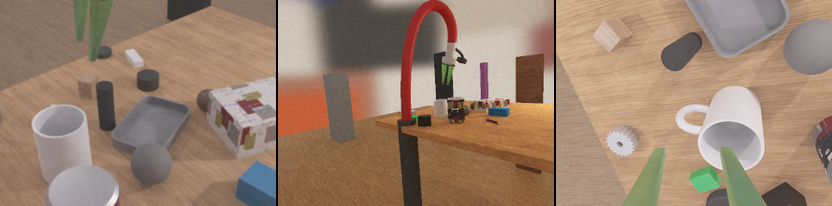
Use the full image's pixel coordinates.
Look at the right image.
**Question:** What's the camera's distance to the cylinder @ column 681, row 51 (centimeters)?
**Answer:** 20.6 cm.

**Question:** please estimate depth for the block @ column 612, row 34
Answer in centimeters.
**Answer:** 26.3 cm.

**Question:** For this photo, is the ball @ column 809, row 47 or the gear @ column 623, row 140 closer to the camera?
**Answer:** The ball.

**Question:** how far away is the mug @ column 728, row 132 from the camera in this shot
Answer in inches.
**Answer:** 12.2 in.

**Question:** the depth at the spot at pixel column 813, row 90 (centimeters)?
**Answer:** 27.2 cm.

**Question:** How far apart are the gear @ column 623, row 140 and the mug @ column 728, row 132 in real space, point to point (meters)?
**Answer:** 0.176 m.

